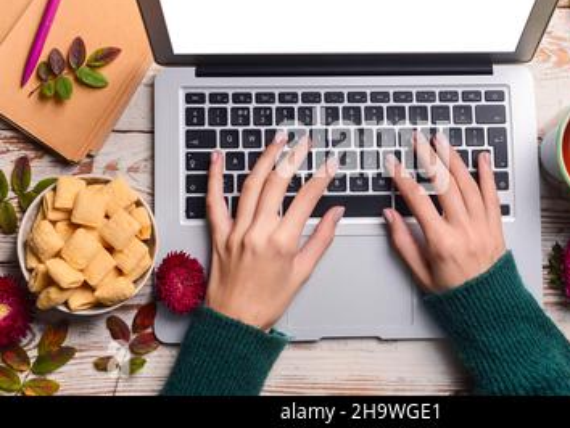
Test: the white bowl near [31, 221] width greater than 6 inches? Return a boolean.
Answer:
False
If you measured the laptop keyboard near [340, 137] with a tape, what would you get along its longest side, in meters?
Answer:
Roughly 0.276 meters at its longest.
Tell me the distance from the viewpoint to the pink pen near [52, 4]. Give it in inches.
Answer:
Depth: 37.1 inches.
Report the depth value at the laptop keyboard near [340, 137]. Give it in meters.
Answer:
0.929 meters or so.
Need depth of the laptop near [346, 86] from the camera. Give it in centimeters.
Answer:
Estimated at 93.4 centimeters.
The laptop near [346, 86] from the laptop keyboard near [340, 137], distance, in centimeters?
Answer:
About 4.5 centimeters, straight-line.
